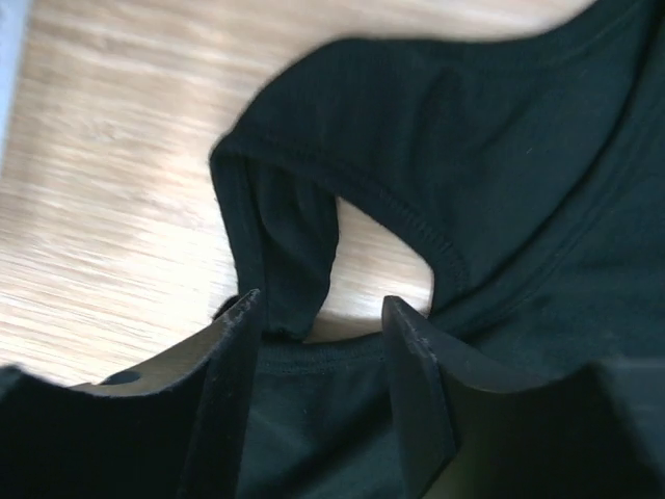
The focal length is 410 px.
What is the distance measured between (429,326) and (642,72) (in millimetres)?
121

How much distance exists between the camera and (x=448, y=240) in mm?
167

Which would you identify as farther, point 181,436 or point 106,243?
point 106,243

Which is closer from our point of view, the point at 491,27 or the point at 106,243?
the point at 491,27

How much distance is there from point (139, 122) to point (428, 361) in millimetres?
151

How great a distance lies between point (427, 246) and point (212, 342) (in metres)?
0.102

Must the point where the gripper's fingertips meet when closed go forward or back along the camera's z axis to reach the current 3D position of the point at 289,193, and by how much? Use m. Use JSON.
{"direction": "forward", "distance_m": 0.020}

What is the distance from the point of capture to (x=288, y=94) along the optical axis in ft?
0.513

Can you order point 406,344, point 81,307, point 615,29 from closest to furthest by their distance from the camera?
point 406,344, point 615,29, point 81,307

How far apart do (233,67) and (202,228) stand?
0.223 ft

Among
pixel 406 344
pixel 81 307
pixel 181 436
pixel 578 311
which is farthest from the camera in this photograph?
pixel 81 307

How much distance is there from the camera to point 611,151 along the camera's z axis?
150 mm

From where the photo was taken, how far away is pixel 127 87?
16.4 cm

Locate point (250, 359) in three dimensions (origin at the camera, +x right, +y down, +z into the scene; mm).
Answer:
(-25, 33, 123)

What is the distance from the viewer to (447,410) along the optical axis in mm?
71

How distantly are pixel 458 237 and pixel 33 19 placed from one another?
0.191 m

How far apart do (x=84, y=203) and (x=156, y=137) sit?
1.87 inches

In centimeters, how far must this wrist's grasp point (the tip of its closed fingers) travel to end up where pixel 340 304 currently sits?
3.5

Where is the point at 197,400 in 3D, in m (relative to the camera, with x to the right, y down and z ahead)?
(-0.024, 0.027, 0.072)

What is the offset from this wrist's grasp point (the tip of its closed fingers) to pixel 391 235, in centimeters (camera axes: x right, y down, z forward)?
(2.7, -2.5, 2.2)

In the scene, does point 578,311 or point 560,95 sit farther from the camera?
point 578,311

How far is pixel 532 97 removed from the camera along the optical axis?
148 mm

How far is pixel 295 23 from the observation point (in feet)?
0.494

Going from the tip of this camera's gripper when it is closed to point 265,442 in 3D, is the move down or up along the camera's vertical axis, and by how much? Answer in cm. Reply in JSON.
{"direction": "down", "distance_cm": 7.7}

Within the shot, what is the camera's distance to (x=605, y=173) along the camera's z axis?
0.501ft

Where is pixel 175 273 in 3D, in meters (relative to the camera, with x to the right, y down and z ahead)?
(-0.073, 0.010, 0.188)

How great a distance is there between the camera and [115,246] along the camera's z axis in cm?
18.7
